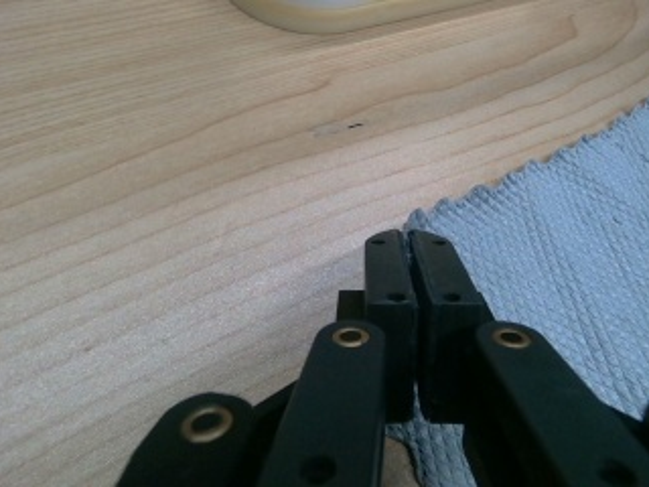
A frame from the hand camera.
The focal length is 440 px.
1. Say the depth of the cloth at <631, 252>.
about 12.9 cm
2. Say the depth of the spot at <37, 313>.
about 10.2 cm
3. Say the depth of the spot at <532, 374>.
about 6.0 cm
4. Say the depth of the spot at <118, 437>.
about 9.1 cm
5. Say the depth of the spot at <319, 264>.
about 11.6 cm
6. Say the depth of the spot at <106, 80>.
about 13.9 cm
